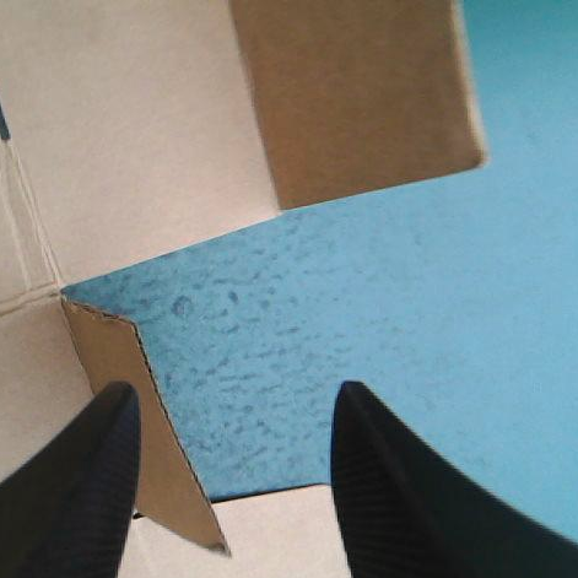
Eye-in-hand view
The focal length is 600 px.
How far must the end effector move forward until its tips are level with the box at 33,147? 13.2cm
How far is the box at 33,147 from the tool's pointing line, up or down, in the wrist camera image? up 3.3cm
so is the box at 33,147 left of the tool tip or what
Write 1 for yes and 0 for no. 1
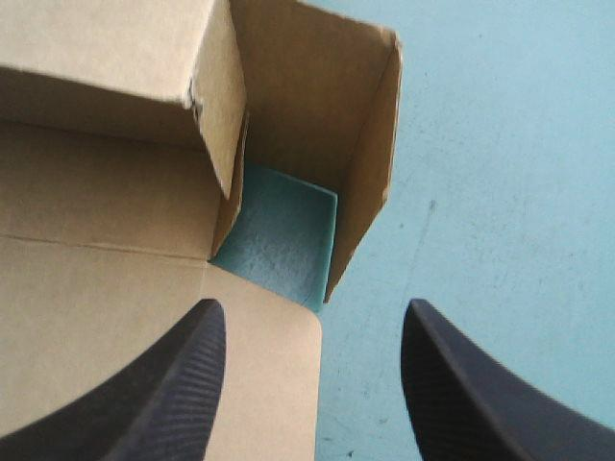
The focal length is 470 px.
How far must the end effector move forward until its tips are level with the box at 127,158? 29.1cm
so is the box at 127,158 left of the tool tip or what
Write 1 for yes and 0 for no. 1
